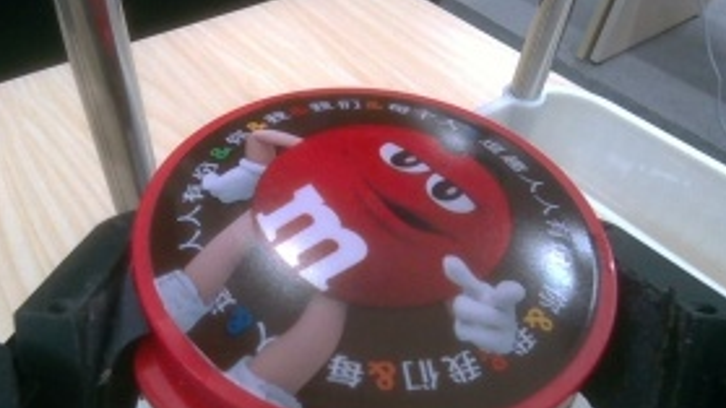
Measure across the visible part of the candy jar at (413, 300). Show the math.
Actual span ~ 6.2 cm
Opposite edges: (141, 300), (615, 300)
Apparent span = 615 - 141 = 474 px
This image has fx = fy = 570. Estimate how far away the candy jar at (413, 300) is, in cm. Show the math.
Depth = focal length * actual span / apparent span = 570 * 6.2 / 474 = 7.5 cm
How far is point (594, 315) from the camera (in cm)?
7.3
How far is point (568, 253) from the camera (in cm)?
8.0
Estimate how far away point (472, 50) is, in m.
0.389
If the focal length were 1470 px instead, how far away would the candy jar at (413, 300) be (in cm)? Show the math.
Depth = focal length * actual span / apparent span = 1470 * 6.2 / 474 = 19.2 cm
